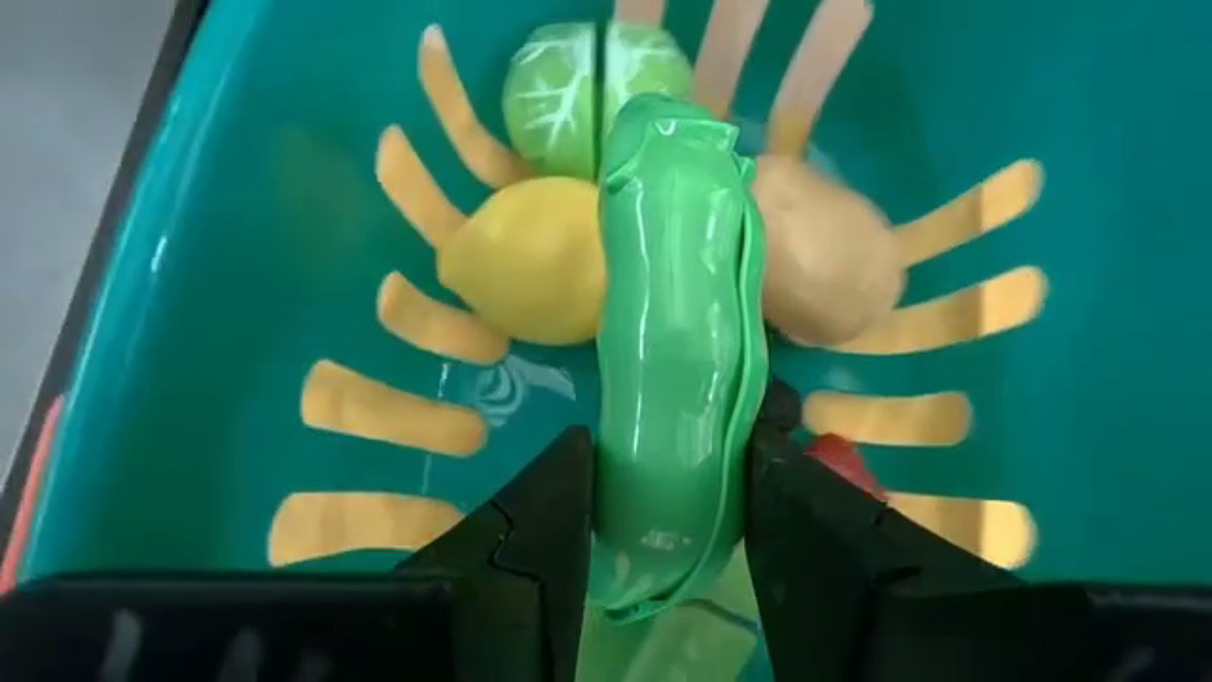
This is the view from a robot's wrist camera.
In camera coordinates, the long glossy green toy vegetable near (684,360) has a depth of 9.2 centimetres.
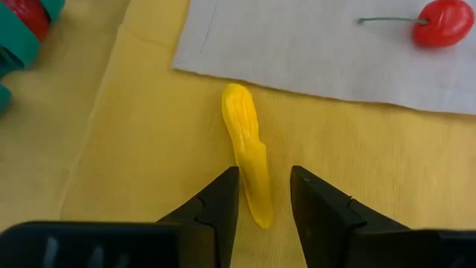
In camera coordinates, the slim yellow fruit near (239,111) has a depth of 11.1 centimetres.
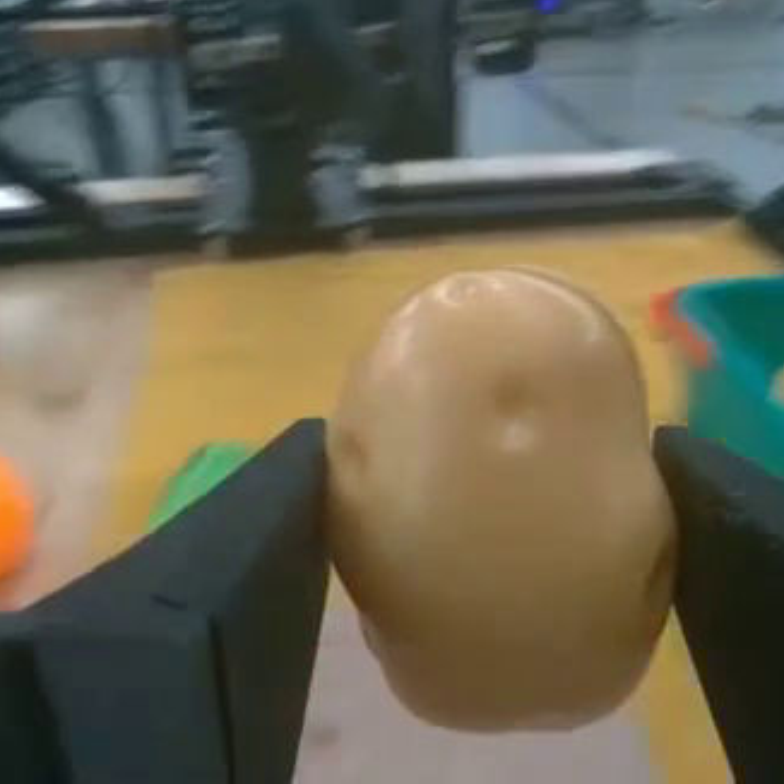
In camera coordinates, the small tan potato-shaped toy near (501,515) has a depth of 8.8 centimetres.
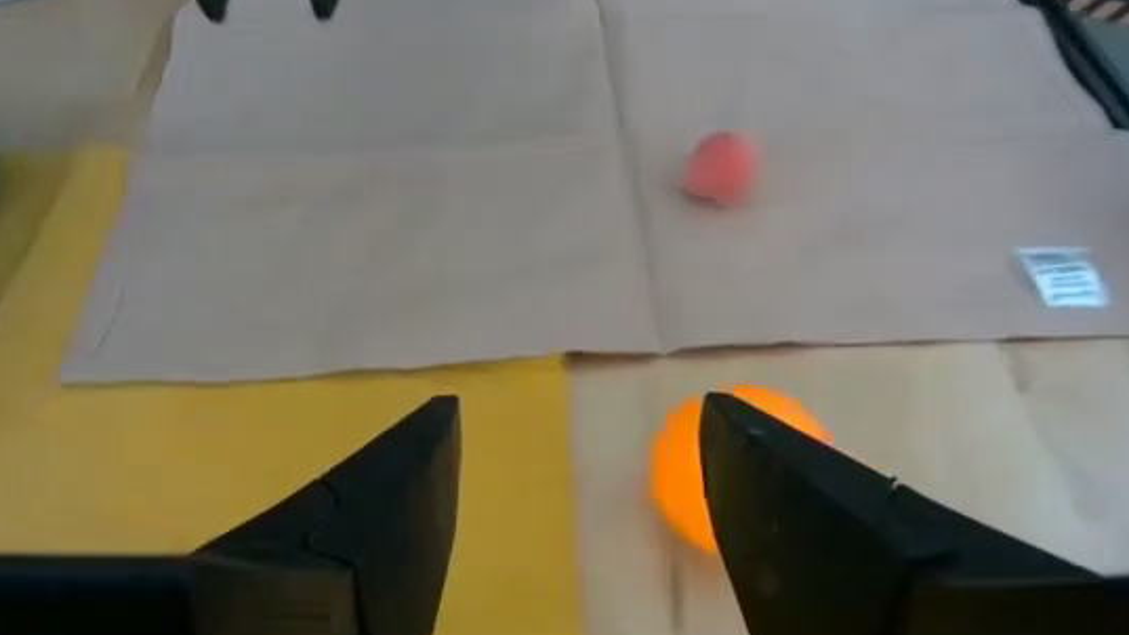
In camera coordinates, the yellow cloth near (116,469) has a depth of 23.0 centimetres.
